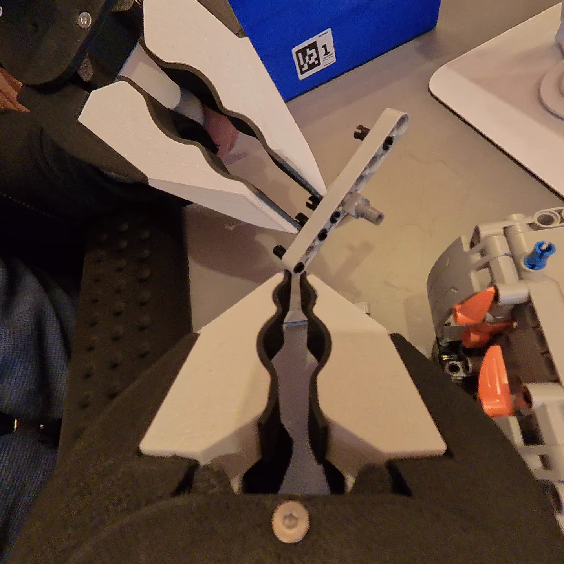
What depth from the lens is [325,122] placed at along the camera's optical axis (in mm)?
320

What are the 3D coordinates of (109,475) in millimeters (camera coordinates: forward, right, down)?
(58, -32, 36)

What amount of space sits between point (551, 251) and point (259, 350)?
89 millimetres

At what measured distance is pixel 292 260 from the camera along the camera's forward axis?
0.127 m

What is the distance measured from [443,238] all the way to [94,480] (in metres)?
0.227

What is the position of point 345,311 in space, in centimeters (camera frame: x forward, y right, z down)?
(10.3, 2.1, 1.0)

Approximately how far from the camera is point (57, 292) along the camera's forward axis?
11.41 inches

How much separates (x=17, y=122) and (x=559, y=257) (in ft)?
1.242

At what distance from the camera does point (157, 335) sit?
0.230 m

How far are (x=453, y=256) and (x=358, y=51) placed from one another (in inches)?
11.99

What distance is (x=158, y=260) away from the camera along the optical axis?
0.884 ft

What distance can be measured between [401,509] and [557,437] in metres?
0.056

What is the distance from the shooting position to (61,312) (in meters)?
0.280

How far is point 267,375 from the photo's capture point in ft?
0.259

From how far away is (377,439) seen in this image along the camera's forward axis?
63 mm

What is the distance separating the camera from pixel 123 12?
13.4cm

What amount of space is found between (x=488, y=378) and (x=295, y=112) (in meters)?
0.324

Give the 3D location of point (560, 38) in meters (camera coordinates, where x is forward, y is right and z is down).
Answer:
(0.262, 0.228, -0.197)
